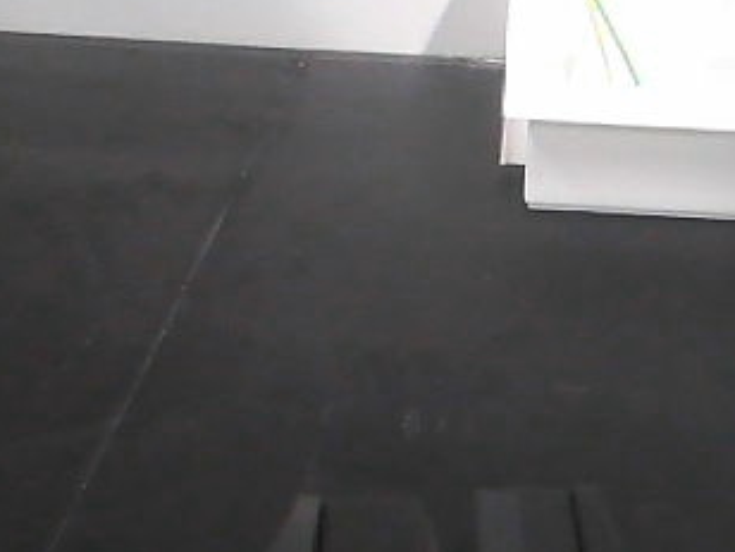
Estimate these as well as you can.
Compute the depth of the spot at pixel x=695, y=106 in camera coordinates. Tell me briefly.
It's roughly 47.7 centimetres from the lens.
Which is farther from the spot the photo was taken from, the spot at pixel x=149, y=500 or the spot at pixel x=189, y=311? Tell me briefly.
The spot at pixel x=189, y=311 is the more distant one.
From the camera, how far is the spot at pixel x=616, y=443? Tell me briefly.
The camera is 38.3 centimetres from the spot at pixel x=616, y=443.
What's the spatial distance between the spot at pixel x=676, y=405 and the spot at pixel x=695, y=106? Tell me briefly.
roughly 14.0 centimetres
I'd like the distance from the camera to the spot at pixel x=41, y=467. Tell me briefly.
It's roughly 37.7 centimetres from the lens.
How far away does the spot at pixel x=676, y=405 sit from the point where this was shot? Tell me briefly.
40.2 centimetres.
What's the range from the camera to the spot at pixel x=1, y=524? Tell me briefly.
I'd estimate 35.4 centimetres.
